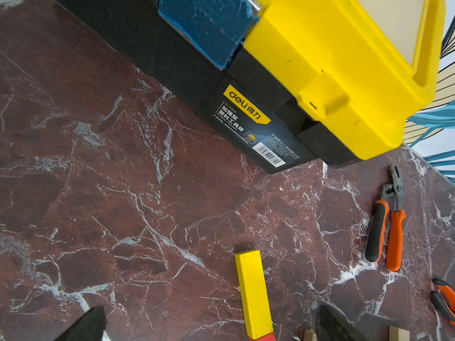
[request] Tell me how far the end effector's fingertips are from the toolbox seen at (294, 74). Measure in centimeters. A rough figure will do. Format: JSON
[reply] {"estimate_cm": 16}
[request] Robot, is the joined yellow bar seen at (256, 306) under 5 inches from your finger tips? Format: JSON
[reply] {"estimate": false}
